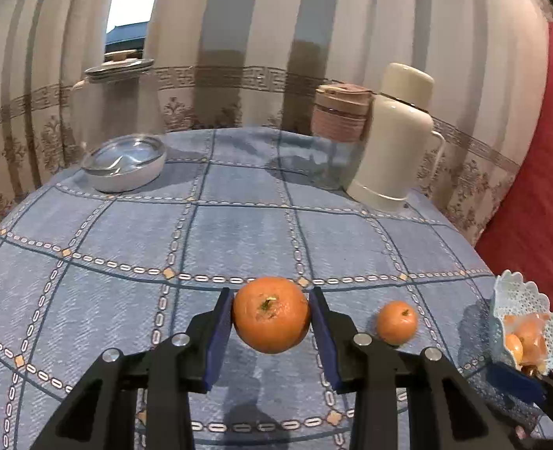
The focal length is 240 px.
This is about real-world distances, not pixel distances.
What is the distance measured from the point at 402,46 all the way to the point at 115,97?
628 mm

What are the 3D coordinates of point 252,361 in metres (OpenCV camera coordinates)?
(-0.017, 0.100, 0.156)

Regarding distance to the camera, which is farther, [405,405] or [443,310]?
[443,310]

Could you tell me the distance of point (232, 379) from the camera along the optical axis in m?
0.141

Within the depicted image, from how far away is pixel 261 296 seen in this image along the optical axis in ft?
0.347

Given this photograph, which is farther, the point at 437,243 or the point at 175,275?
the point at 437,243

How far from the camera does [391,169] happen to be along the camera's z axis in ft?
1.135

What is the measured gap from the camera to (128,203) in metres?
0.279

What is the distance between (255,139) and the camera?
17.56 inches

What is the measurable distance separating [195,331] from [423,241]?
0.347 m

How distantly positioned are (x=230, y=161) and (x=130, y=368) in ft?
1.303

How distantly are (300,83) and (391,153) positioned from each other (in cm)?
28.2

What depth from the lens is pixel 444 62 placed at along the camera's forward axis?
0.404 meters

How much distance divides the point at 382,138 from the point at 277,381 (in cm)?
34.7

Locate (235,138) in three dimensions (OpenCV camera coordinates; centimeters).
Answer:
(-7.8, -16.7, 43.8)

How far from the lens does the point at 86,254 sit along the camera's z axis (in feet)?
0.634

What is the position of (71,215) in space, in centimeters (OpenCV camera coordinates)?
(-26.6, -1.5, 22.9)

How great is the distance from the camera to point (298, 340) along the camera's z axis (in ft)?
0.336

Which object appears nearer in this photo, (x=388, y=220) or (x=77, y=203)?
(x=77, y=203)

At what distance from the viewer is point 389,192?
0.367 meters

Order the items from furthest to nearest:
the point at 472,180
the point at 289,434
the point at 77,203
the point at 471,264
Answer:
the point at 472,180 > the point at 471,264 > the point at 77,203 > the point at 289,434

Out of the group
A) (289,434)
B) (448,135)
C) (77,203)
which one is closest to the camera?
(289,434)

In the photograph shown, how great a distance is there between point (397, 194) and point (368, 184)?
54mm
